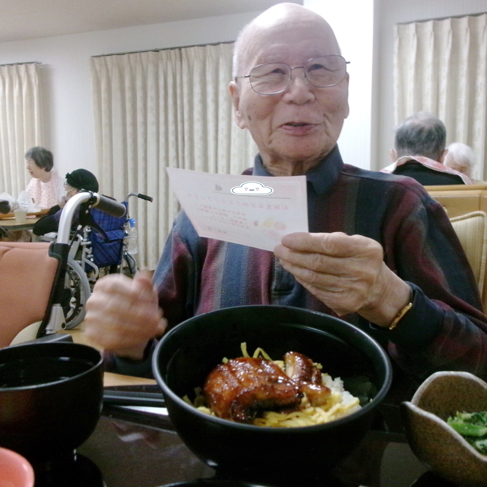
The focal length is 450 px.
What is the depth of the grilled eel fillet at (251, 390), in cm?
42.2
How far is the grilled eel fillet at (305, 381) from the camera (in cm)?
47.8
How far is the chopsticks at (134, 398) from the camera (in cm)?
54.9
